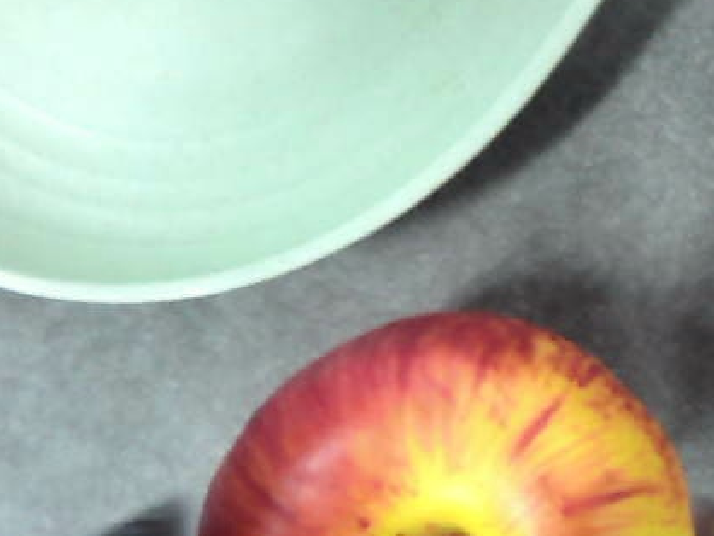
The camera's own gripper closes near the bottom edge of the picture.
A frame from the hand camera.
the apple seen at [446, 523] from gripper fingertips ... 3.6 centimetres
